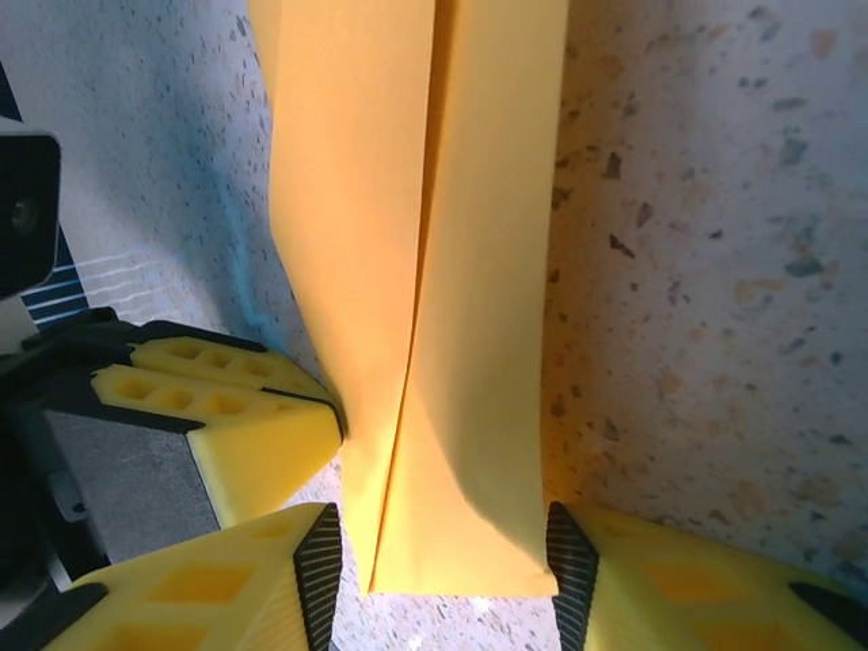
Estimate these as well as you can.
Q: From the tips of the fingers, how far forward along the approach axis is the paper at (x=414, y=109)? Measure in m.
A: Something like 0.026 m.
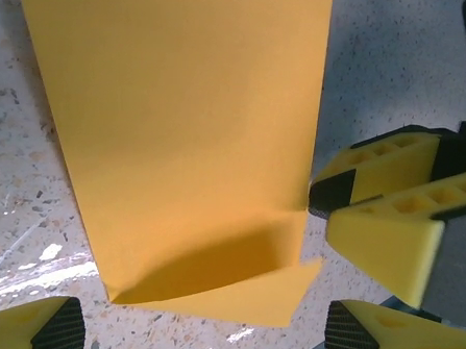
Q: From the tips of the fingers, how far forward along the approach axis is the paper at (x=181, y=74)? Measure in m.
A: Something like 0.058 m.
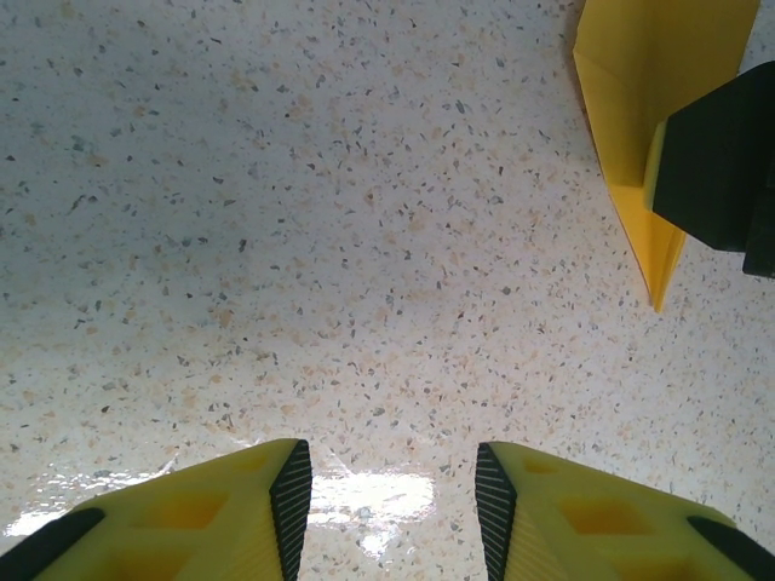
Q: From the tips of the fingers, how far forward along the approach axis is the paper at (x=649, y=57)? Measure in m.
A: Something like 0.169 m.
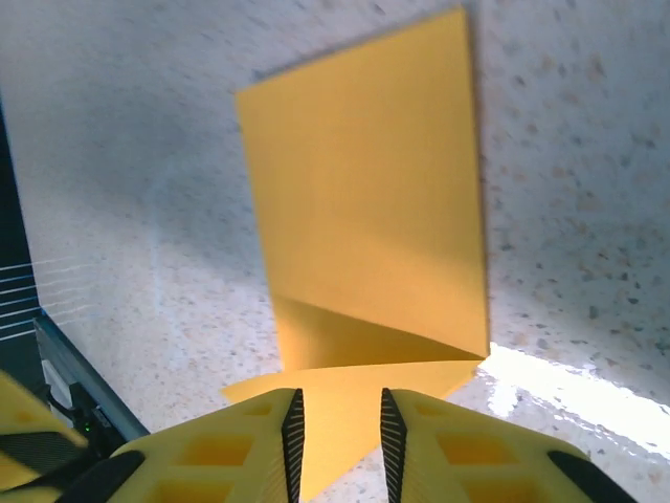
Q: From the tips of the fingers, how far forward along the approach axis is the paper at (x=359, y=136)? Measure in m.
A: Something like 0.075 m.
